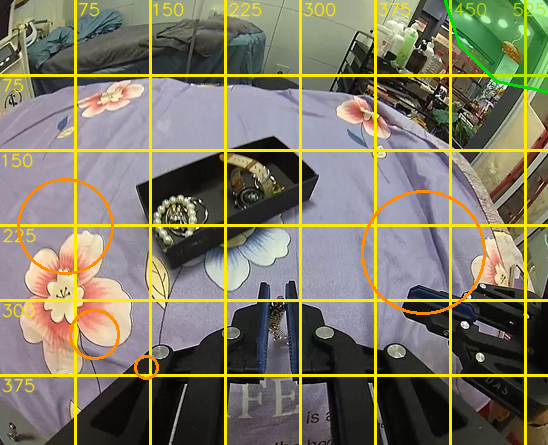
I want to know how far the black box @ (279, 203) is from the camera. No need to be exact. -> ~26 cm
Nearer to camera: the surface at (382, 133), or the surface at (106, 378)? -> the surface at (106, 378)
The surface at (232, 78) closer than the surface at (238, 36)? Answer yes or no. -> no
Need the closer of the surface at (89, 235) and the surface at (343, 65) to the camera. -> the surface at (89, 235)
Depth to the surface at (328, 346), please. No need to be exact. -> ~7 cm
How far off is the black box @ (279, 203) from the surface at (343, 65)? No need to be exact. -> ~124 cm
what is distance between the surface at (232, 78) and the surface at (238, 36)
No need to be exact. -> ~21 cm
